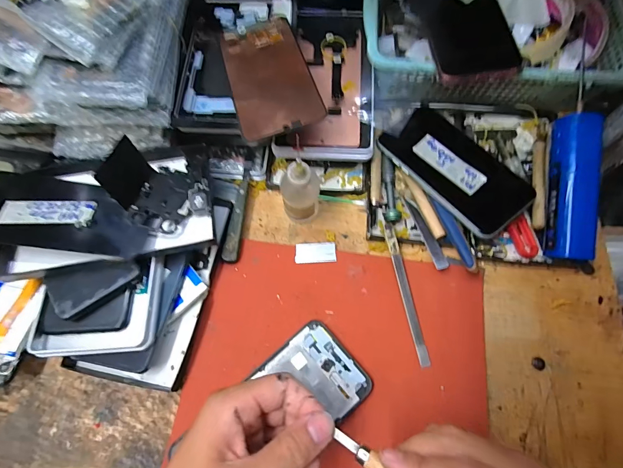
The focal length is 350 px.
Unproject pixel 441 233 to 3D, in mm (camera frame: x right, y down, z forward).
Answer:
(125, 0, 334)

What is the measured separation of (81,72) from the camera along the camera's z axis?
0.863 ft

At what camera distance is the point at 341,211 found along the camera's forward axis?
36.4 cm

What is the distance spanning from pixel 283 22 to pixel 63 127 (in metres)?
0.23

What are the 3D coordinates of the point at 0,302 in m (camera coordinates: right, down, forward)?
(-0.271, 0.059, 0.304)

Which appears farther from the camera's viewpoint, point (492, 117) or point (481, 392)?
point (492, 117)

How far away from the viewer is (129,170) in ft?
1.00

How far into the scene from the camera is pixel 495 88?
363mm

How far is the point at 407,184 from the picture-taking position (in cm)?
36.1

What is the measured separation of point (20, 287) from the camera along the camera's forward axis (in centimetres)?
31.2

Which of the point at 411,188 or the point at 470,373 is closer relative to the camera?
the point at 470,373

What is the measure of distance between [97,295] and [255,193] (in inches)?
6.79

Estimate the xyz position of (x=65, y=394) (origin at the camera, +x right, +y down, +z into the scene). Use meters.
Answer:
(-0.213, 0.139, 0.302)

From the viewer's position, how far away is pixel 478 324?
0.32 m

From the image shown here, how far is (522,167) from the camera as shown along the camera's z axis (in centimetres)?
36.3

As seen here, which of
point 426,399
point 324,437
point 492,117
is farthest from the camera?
point 492,117

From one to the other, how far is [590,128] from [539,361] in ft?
0.69

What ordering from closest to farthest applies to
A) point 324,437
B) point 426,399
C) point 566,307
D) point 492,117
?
point 324,437
point 426,399
point 566,307
point 492,117

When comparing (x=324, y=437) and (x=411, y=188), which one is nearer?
(x=324, y=437)

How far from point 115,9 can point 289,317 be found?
11.00 inches

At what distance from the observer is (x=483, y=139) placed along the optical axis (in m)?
0.38

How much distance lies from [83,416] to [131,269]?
0.426 ft

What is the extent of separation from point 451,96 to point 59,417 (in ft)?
1.60
